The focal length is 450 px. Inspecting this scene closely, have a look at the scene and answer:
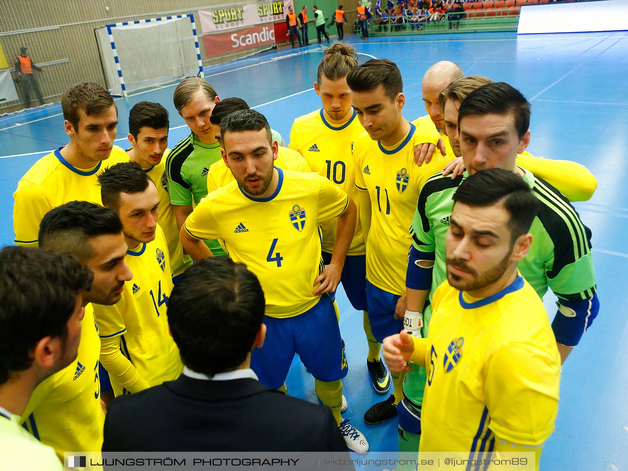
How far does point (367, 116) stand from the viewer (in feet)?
11.0

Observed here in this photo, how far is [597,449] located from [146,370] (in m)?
3.40

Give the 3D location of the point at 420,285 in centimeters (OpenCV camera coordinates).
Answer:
(73, 34, 308)

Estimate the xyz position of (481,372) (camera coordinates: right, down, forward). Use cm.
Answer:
(70, 58, 190)

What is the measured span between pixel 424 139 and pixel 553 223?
1.28m

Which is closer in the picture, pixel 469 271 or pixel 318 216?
pixel 469 271

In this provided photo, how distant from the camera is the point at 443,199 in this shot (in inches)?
110

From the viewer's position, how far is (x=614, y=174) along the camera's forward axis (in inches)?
311

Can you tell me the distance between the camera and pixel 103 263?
2.46 m

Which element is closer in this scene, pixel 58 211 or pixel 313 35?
pixel 58 211

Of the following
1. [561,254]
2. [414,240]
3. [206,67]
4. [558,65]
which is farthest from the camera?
[206,67]

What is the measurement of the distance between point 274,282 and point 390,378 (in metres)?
1.88

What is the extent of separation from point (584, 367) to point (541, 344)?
304 cm

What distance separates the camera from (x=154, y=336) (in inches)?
122

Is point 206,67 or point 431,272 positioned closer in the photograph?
point 431,272

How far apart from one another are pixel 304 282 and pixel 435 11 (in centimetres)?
2966

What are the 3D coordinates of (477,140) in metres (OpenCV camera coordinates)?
(0.91, -0.53, 2.51)

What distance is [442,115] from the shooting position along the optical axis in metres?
3.71

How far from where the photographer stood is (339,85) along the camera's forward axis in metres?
4.17

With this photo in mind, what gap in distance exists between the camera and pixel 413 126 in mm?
3573

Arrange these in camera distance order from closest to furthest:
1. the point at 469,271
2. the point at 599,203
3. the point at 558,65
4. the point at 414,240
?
the point at 469,271, the point at 414,240, the point at 599,203, the point at 558,65

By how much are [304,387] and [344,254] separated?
1576 mm

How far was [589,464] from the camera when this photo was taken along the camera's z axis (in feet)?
11.0
